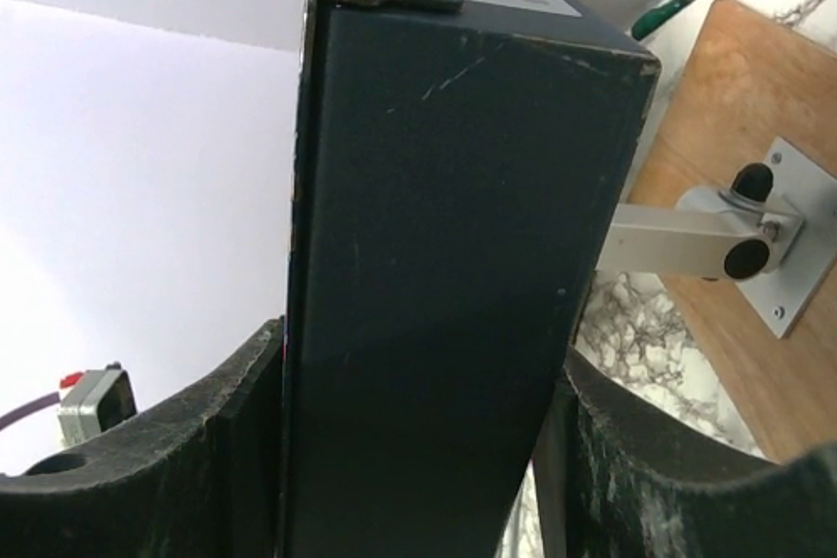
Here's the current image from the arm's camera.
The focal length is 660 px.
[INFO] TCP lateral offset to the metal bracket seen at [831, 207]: 0.236 meters to the right
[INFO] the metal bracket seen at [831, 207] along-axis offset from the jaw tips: 0.188 meters
